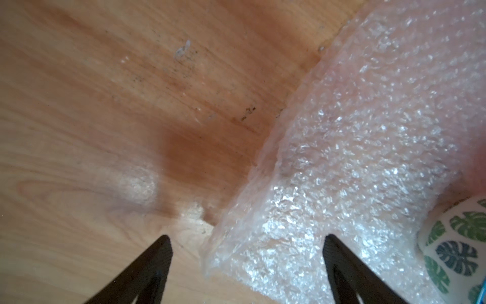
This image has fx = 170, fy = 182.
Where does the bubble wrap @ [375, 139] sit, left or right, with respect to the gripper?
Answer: right
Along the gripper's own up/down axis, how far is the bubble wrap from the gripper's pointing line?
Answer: up: 1.4 in
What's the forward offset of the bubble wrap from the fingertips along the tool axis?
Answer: ~2.2 in
